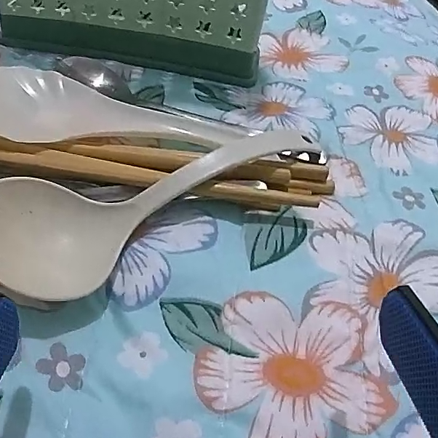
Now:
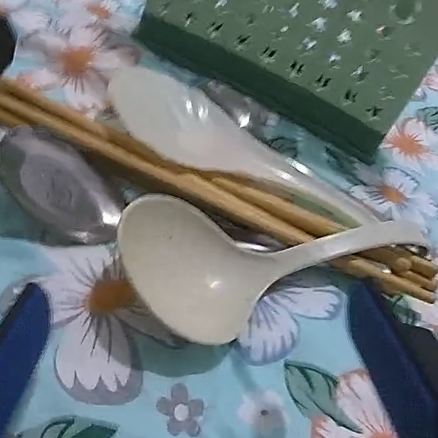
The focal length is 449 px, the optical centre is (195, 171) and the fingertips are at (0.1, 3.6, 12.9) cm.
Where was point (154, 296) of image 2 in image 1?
[4, 269]
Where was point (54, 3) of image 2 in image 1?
out of view
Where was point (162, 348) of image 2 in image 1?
[38, 314]
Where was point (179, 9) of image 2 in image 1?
[27, 1]
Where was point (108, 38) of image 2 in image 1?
out of view
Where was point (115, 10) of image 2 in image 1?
out of view
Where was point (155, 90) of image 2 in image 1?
[11, 84]
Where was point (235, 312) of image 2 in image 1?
[98, 265]
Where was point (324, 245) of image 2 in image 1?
[180, 177]
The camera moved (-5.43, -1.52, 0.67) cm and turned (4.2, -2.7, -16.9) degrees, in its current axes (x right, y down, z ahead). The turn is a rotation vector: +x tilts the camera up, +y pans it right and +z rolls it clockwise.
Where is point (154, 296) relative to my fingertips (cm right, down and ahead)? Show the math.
Same point in image 1: (4, 269)
Lens distortion: too large to triangulate
Depth by eye ~ 13.6 cm
Right of the camera = (x - centre x) * depth / focal length = (154 - 195) * 13.6 / 449 = -1.2 cm
Down from the camera = (y - centre y) * depth / focal length = (296 - 171) * 13.6 / 449 = 3.8 cm
Offset = (right, down, depth) - fingertips = (-1.2, 3.8, 13.6) - (0.1, 3.6, 12.9) = (-1.3, 0.2, 0.7) cm
Between the fingers? maybe
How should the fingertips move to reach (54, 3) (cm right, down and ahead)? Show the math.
Same point in image 1: out of view, so can't triangulate
Depth by eye ~ 29.0 cm
Right of the camera ~ -9.9 cm
Down from the camera ~ -11.9 cm
Offset = (right, down, depth) - fingertips = (-9.9, -11.9, 29.0) - (0.1, 3.6, 12.9) = (-10.0, -15.5, 16.1) cm
Between the fingers? no
